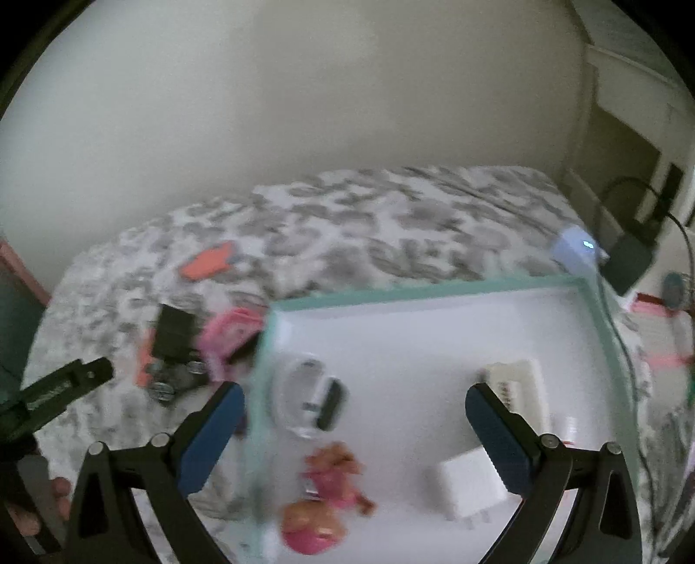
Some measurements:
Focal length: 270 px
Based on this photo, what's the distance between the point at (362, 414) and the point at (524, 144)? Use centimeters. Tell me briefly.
Roughly 49.3cm in a straight line.
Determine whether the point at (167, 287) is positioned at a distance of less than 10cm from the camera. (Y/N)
N
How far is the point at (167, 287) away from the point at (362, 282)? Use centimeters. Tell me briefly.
The distance is about 26.6cm.
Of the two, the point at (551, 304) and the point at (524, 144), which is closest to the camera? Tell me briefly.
The nearer one is the point at (551, 304).
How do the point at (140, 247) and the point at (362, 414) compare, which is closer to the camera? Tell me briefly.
The point at (362, 414) is closest.
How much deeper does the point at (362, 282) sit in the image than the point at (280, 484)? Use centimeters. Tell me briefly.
That's about 9.3cm.
